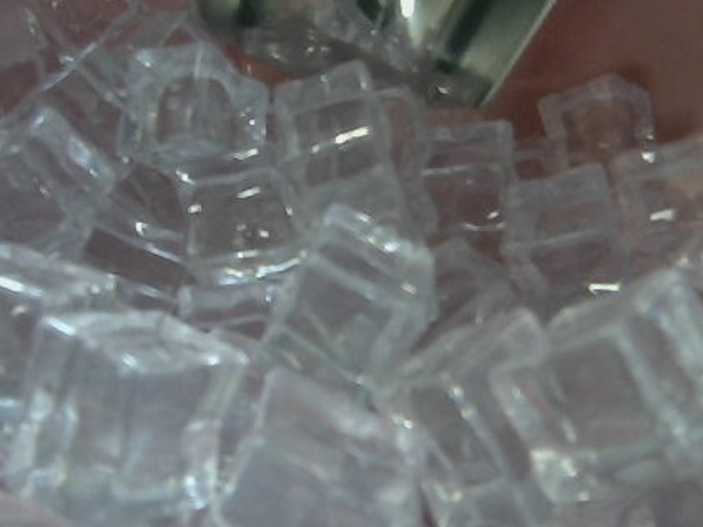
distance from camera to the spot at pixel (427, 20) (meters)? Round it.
Approximately 0.18 meters.

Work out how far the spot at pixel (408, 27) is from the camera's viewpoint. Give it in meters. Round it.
Approximately 0.18 meters.

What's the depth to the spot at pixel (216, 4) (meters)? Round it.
Estimated at 0.18 meters.

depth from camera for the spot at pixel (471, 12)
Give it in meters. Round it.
Estimated at 0.17 meters.

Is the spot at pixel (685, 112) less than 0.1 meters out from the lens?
no

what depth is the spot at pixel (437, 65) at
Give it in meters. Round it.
Around 0.18 meters.

